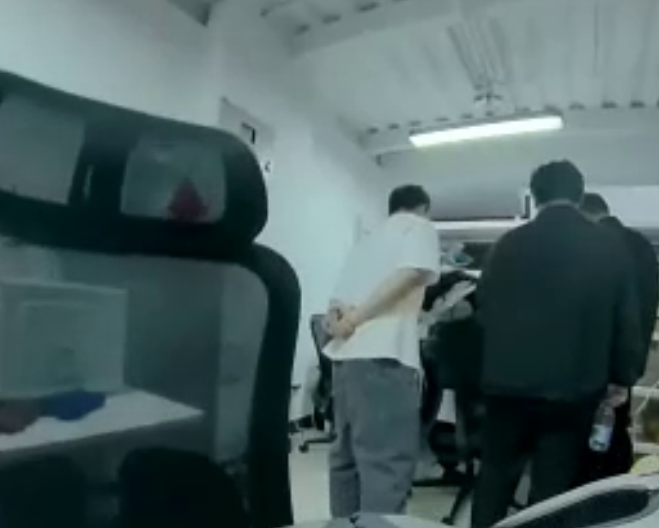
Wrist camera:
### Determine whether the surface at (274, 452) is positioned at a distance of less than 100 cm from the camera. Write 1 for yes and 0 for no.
1

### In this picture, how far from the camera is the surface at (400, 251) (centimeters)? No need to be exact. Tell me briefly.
Along the camera's viewing axis, the surface at (400, 251) is 131 cm out.

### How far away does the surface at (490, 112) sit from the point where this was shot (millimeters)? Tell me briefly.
The surface at (490, 112) lies at roughly 3206 mm from the camera.

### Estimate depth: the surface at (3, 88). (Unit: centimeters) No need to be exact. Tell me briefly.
The depth of the surface at (3, 88) is 30 cm.

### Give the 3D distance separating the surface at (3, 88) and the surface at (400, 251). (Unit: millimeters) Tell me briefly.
The surface at (3, 88) and the surface at (400, 251) are 1156 mm apart.

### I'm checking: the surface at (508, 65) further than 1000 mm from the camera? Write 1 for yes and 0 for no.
1

